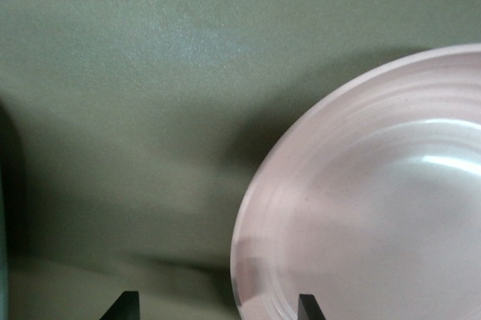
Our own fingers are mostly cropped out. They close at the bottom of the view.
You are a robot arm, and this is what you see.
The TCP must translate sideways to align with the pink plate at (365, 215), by 79 millimeters right.
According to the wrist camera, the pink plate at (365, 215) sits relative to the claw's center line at 52 millimeters up.
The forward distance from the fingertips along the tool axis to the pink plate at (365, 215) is 8 millimeters.
